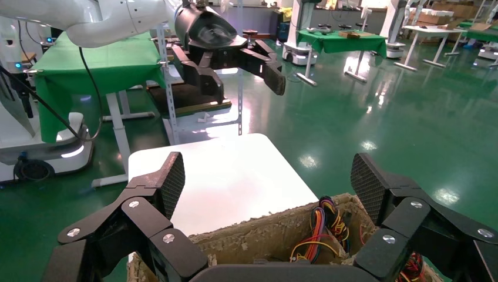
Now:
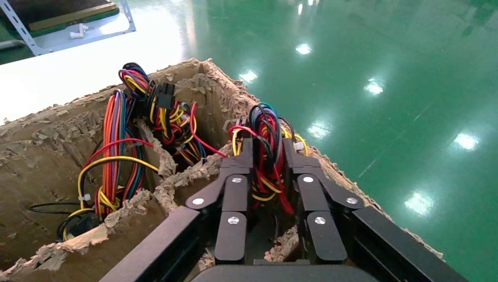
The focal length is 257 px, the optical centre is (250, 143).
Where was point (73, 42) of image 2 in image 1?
[198, 125]
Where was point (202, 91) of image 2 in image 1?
[349, 211]
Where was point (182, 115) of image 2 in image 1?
[342, 224]
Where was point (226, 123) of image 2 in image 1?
[364, 233]
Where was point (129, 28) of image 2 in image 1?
[237, 119]
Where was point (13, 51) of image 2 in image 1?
[146, 121]
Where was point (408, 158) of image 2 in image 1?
out of view
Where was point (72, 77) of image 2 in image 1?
[219, 163]
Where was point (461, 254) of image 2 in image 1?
out of view
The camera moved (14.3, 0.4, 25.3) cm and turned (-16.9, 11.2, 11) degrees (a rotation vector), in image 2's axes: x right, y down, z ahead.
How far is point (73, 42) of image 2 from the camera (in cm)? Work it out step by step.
Match in image 1: (198, 125)
Lens distortion: small
With the camera's turn undone = (198, 125) rotated by (16.9, -11.2, -11) degrees = (127, 58)
Disparity in x = 127 − 73 = 54 px
Pixels from centre = 127 − 250 = -123 px
Depth = (focal length × move right − pixels from centre × move ahead) ÷ disparity = (257 × 14.3 − (-123) × 25.3) ÷ 54 = (3675.1 − (-3111.9)) ÷ 54 = 6787 ÷ 54 = 125.7 cm
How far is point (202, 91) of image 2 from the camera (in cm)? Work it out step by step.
Match in image 1: (349, 211)
Lens distortion: small
With the camera's turn undone = (349, 211) rotated by (16.9, -11.2, -11) degrees = (296, 119)
Disparity in x = 296 − 202 = 94 px
Pixels from centre = 296 − 250 = 46 px
Depth = (focal length × move right − pixels from centre × move ahead) ÷ disparity = (257 × 14.3 − 46 × 25.3) ÷ 94 = (3675.1 − 1163.8) ÷ 94 = 2511.3 ÷ 94 = 26.7 cm
